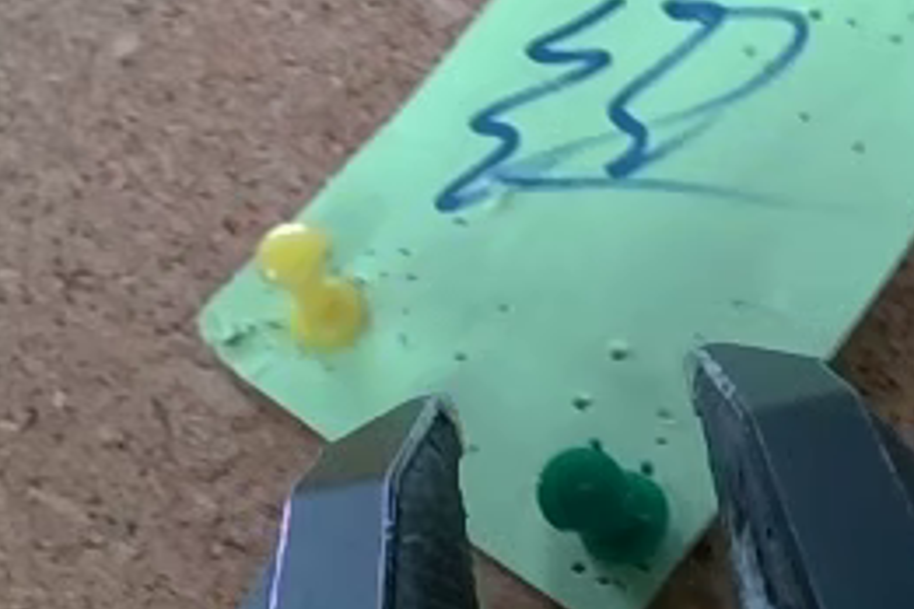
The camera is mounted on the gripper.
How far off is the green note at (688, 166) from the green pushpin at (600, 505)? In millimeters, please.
40

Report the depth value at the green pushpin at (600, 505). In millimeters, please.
117

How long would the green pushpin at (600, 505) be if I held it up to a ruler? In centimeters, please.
1.2

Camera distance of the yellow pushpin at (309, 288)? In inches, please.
5.3

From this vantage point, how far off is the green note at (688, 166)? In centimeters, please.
13.9

